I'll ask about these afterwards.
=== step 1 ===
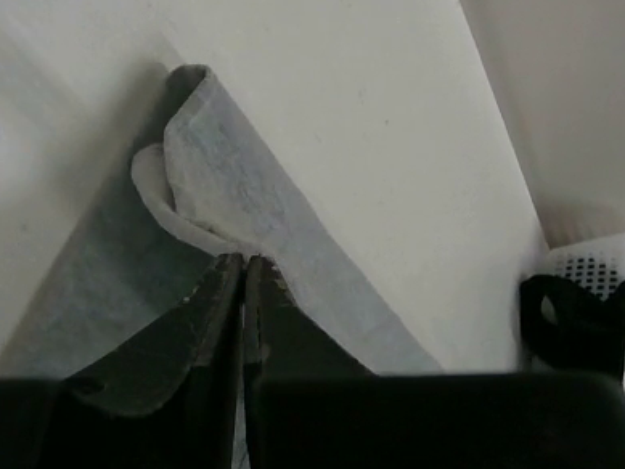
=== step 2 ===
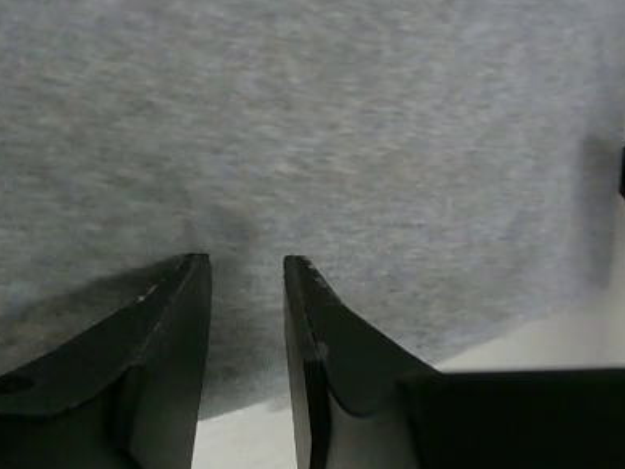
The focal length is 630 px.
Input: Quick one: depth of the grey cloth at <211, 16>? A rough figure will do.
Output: 14cm
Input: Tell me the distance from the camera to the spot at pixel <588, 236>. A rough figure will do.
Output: 31cm
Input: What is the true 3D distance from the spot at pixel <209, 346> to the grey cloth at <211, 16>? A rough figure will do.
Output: 8cm
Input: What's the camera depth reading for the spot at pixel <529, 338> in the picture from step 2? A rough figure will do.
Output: 30cm
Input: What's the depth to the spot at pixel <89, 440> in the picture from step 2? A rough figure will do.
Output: 6cm
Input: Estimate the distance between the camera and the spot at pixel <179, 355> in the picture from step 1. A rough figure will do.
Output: 8cm
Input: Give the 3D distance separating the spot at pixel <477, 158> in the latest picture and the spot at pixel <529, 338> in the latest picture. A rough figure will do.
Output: 11cm
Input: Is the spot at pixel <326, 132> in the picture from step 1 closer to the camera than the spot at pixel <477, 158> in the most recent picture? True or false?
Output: False
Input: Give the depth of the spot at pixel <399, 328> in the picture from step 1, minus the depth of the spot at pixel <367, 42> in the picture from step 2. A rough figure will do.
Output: 31cm
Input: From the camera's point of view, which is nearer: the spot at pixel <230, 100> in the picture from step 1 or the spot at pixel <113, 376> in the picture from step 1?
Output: The spot at pixel <113, 376> in the picture from step 1
